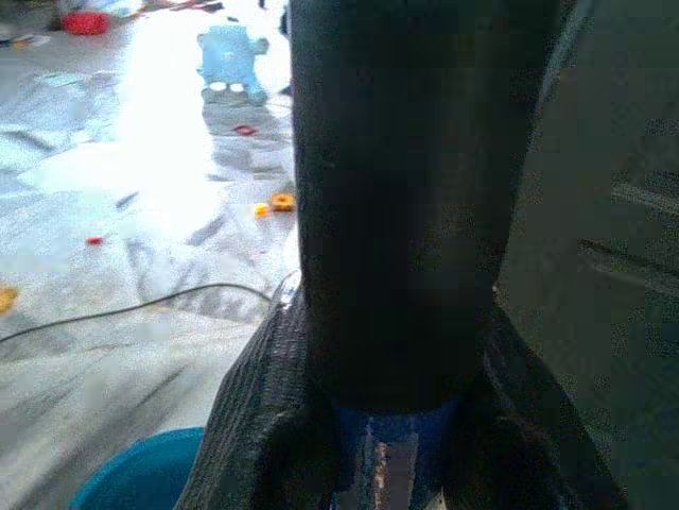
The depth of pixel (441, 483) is 71 millimeters.
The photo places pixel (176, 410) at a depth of 813 millimeters.
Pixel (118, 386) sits 828 millimeters from the camera.
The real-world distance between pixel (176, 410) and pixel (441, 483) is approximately 852 millimeters.
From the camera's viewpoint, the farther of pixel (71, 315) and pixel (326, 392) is pixel (71, 315).
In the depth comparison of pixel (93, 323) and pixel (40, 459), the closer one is pixel (40, 459).
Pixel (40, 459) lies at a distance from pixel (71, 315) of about 314 millimeters.
